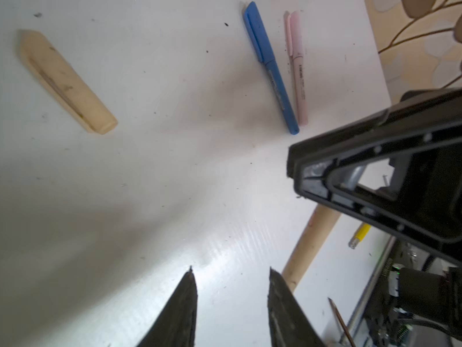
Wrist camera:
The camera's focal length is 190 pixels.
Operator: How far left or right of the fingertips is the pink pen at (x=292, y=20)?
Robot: About 3.1 in to the right.
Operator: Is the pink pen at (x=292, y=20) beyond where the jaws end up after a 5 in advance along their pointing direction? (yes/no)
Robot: yes
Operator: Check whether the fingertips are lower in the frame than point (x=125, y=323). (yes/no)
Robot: No.
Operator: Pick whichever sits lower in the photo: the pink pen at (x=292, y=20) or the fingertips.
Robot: The fingertips are lower in the photo.
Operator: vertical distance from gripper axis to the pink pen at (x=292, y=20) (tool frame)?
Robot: Roughly 5.5 in up.
